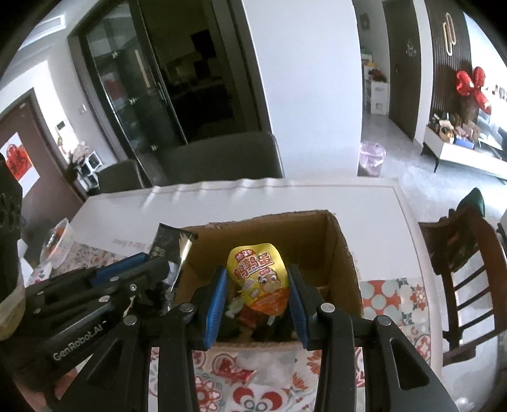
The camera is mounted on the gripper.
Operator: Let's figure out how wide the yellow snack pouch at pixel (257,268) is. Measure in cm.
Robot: Looks like 2.8 centimetres.
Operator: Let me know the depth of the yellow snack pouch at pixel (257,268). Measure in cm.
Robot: 10.8 centimetres.
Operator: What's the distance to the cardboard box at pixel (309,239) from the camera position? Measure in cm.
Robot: Its depth is about 26.3 centimetres.
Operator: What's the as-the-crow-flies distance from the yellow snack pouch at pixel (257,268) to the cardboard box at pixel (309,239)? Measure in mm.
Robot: ~171 millimetres
